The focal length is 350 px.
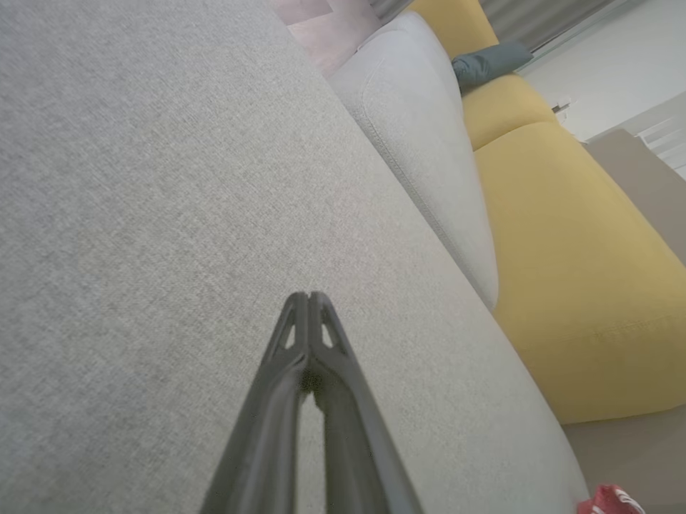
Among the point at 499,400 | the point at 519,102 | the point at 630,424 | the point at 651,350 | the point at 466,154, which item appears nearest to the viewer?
the point at 499,400

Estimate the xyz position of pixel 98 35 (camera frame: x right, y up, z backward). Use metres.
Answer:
(-0.119, 0.109, -0.158)

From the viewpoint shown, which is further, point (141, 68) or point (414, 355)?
point (414, 355)

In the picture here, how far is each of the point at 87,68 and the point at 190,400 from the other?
15.2 centimetres

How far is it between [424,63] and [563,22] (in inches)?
100.27

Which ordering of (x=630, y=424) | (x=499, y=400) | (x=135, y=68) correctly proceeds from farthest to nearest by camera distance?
(x=630, y=424)
(x=499, y=400)
(x=135, y=68)

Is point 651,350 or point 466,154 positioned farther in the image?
point 466,154

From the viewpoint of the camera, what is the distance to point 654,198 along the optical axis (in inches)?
49.04

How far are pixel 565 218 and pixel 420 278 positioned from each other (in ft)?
2.599

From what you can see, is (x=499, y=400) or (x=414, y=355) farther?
(x=499, y=400)

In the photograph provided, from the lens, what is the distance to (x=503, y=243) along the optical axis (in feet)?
3.304

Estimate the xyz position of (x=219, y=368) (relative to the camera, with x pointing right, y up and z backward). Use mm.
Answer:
(-52, -47, -140)

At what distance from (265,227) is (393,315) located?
123mm

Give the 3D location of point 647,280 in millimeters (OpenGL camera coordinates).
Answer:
(576, -45, -699)

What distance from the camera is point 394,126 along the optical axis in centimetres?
62.8

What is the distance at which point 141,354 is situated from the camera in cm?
11.9

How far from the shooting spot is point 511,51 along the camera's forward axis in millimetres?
2154

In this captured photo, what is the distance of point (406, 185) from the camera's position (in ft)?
2.125

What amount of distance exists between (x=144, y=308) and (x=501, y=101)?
2080mm

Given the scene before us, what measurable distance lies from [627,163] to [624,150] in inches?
4.25

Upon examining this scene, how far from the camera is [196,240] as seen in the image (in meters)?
0.154

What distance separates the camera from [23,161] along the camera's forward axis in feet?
0.364

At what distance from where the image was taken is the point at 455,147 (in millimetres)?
923
